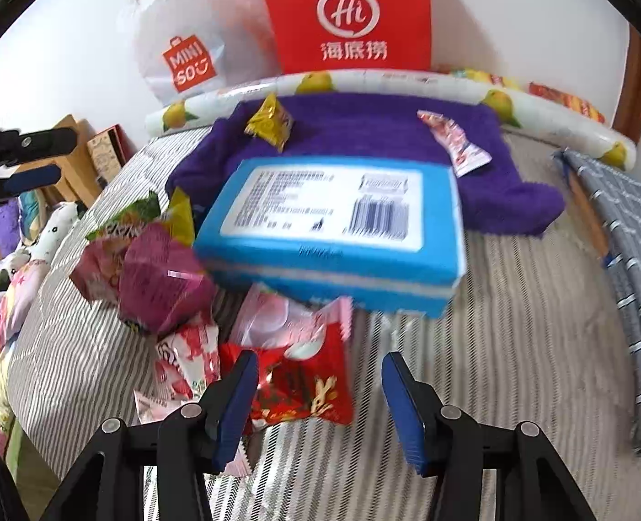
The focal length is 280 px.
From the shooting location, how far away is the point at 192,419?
65 millimetres

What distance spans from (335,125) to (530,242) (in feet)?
0.872

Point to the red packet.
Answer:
[302, 385]

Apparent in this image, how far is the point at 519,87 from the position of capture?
326 mm

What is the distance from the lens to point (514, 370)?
0.138 metres

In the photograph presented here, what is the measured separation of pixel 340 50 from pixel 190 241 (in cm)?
35.3

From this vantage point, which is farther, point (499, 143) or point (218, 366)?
point (499, 143)

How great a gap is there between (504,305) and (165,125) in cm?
54.4

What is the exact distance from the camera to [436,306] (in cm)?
15.4

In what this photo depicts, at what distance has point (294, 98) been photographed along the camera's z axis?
34.8cm

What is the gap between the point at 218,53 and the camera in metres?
0.324

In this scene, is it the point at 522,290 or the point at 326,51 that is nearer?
the point at 522,290

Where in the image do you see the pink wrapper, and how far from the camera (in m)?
(289, 324), 0.151 m

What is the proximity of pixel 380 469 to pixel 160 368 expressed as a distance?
0.147 m

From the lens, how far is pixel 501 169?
22.1 cm

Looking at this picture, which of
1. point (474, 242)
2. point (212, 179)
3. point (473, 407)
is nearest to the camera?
point (473, 407)

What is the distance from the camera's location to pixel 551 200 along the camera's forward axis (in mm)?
166

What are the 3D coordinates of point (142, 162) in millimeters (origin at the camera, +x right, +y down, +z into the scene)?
(-303, -175, 393)

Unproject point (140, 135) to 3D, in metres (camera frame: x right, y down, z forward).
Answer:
(-0.510, -0.370, 0.629)
